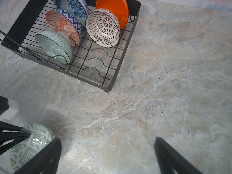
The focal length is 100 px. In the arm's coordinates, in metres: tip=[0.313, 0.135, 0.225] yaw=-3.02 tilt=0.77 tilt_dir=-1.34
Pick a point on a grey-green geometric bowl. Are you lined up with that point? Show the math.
Grey-green geometric bowl: at (26, 144)
Spot straight below the gripper: (114, 126)
Error right in the picture ≈ -0.244 m
Error up in the picture ≈ -0.043 m
Picture right, in the arm's axes = (cos(yaw), sin(yaw)) = (cos(-3.02), sin(-3.02)) = (-0.993, -0.121)
Picture up, in the arm's axes = (-sin(yaw), cos(yaw)) = (0.121, -0.993)
Move = error right × picture right + error up × picture up = -0.244 × (-0.993, -0.121) + (-0.043) × (0.121, -0.993) = (0.237, 0.072) m
New position = tip + move = (0.313, 0.135) + (0.237, 0.072) = (0.550, 0.207) m
Distance to move = √(0.237² + 0.072²) = 0.248 m
Lined up (within 0.02 m)? 0.248 ≥ 0.02, so no
